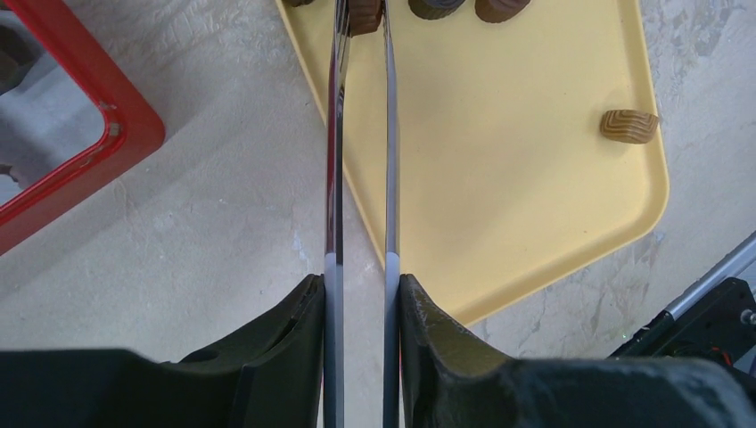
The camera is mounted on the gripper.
i wonder if the brown chocolate at 628,125 is wider than 10 millimetres
Reply YES or NO. -> YES
Tell me which of the brown chocolate at 628,125 and the red box is more distant from the lens. -> The brown chocolate
